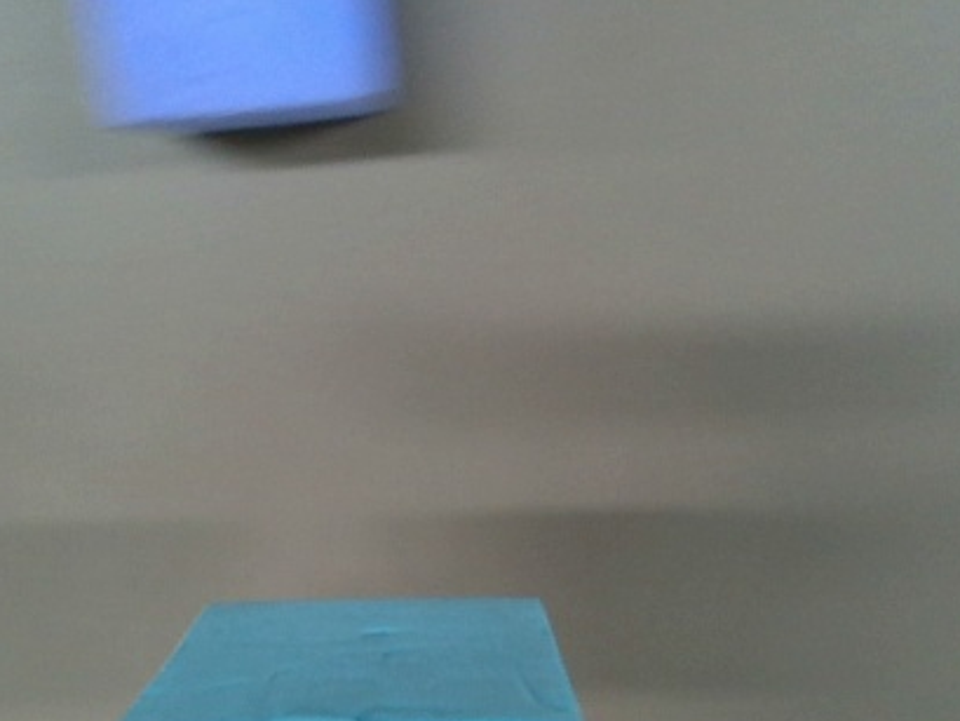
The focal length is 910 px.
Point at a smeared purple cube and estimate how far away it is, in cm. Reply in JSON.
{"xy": [231, 15], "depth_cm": 20.1}
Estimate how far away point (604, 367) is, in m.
0.29
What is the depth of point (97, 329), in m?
0.29
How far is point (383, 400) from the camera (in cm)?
29.3
